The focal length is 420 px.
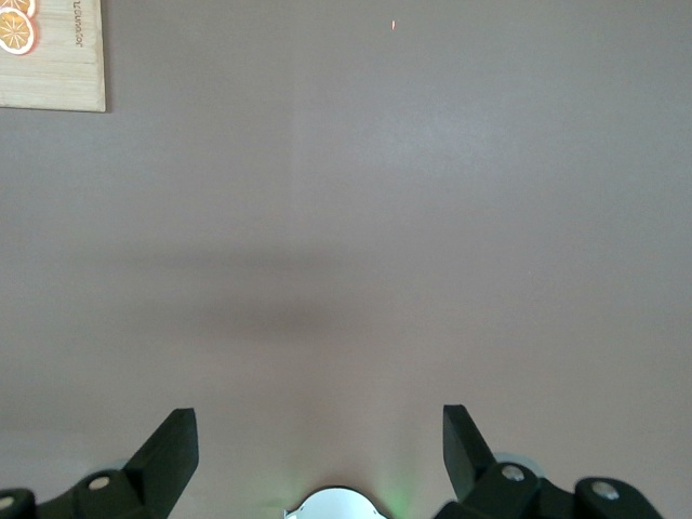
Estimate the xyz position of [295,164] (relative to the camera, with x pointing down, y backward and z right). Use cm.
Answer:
(-14.3, -62.0, -7.9)

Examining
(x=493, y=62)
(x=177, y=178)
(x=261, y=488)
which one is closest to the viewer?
(x=493, y=62)

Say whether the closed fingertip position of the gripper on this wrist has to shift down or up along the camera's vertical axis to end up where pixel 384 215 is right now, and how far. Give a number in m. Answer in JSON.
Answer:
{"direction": "up", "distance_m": 0.128}

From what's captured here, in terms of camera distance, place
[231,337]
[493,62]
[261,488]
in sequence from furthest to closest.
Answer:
[261,488], [231,337], [493,62]

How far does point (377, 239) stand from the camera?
63.8 centimetres

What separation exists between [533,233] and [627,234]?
5.57 inches

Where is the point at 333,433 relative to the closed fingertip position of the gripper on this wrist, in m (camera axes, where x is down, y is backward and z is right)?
(0.229, -0.538, -0.015)

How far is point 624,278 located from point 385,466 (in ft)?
1.609

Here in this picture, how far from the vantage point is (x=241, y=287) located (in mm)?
658

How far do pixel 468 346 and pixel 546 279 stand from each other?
0.158 m

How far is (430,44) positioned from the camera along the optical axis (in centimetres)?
58.4

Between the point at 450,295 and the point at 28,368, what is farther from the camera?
the point at 28,368

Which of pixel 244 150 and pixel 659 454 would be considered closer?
pixel 244 150

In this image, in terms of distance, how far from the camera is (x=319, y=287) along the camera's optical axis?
0.654 m

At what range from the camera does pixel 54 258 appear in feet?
2.157

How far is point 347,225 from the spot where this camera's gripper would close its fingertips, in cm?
48.5

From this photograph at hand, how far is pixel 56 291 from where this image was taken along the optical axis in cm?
66.8

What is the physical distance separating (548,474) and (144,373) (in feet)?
2.300

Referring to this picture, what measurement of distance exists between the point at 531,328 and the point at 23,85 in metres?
0.849

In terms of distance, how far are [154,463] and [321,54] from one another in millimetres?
589

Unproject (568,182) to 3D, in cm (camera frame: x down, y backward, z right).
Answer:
(-11.7, -61.3, 32.4)

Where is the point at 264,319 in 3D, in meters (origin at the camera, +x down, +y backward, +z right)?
(0.093, -0.667, -0.134)

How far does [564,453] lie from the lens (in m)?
0.695

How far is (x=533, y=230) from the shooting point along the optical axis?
62.8 centimetres

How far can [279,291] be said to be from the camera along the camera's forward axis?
0.658 metres

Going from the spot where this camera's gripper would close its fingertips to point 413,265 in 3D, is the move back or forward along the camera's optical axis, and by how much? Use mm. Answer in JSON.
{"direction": "forward", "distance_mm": 480}

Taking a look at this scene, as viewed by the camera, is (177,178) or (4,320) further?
(4,320)
